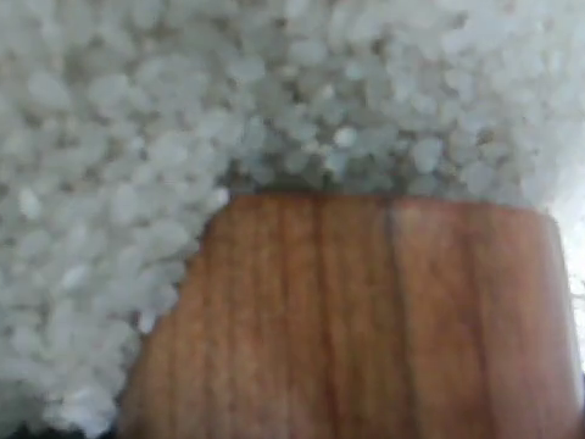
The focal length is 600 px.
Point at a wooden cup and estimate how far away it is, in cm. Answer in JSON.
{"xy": [352, 390], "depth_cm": 7.5}
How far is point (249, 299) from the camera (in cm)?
7.9
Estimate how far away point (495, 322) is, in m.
0.082
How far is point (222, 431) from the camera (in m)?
0.076
